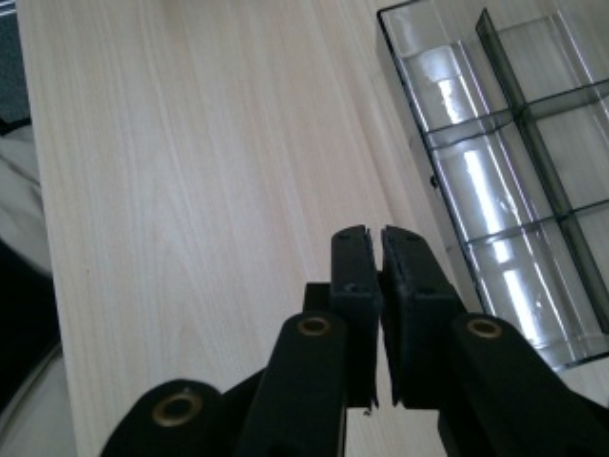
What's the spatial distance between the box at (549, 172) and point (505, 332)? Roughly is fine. 0.18 meters.
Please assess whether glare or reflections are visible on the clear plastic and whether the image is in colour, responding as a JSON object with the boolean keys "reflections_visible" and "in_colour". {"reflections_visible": true, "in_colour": true}
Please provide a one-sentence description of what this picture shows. A black two-fingered gripper is positioned above a light wood-grain surface, with a transparent, compartmented plastic container at the upper right.
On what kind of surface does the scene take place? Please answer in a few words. A light wood-grain tabletop
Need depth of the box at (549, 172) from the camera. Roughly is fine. 0.21 meters.
